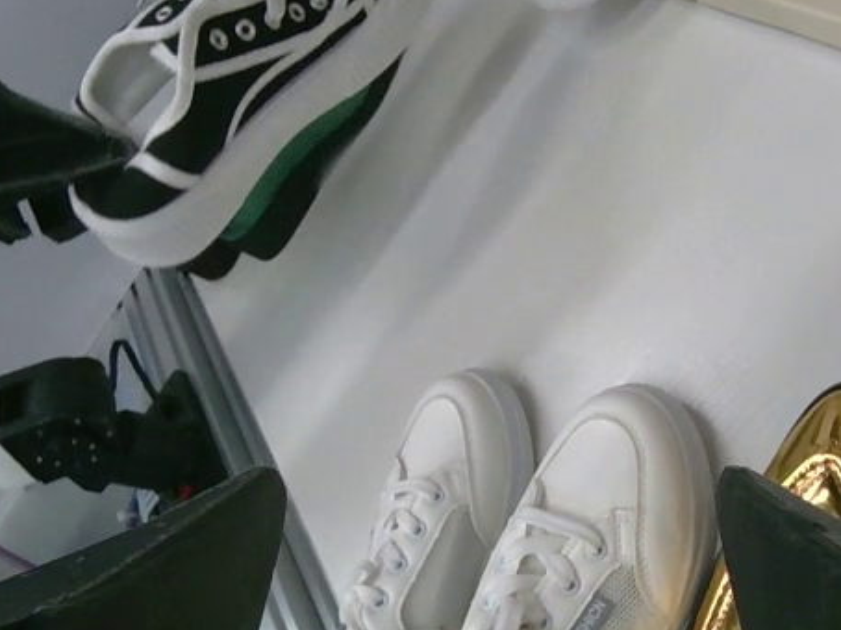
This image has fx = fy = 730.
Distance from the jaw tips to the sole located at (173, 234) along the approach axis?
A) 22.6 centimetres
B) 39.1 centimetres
A)

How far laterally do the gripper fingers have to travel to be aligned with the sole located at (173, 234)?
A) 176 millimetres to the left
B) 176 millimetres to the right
A)

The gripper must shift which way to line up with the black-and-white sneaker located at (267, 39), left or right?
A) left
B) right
A)

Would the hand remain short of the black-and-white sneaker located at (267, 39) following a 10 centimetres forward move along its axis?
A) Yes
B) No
A)

